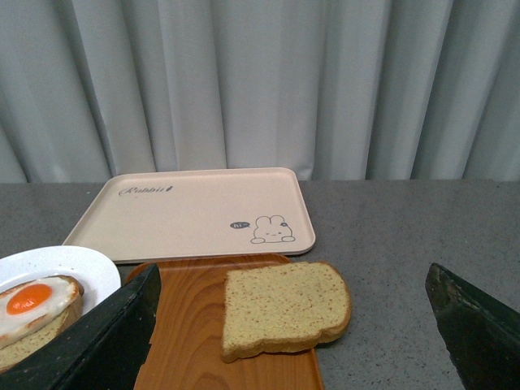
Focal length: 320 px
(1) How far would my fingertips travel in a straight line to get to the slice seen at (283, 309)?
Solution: 273 millimeters
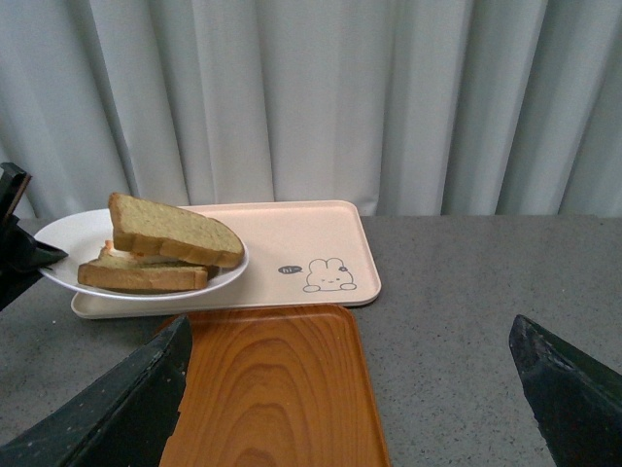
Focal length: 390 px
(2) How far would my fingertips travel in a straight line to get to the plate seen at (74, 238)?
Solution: 434 millimeters
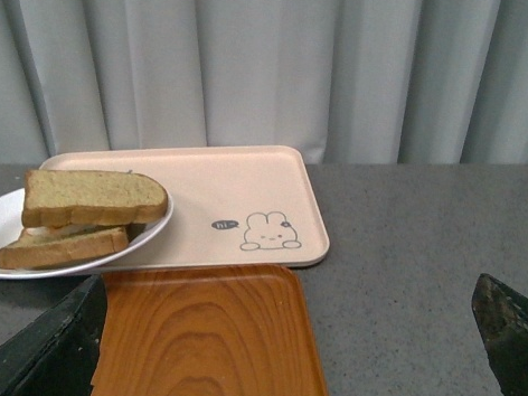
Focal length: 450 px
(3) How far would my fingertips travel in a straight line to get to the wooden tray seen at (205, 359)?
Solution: 299 millimeters
